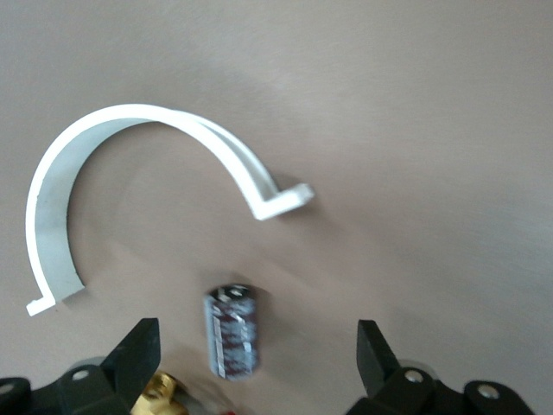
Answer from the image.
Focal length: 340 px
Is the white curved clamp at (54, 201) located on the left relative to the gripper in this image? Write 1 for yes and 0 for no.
1
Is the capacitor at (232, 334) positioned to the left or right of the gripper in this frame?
left
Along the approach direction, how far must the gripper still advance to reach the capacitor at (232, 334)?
About 0.9in along the axis.
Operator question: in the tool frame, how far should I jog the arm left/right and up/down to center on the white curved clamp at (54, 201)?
Move 5.3in left and 2.5in up.
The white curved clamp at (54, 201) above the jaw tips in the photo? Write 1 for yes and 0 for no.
1.
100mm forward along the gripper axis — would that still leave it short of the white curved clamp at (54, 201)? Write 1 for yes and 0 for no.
0
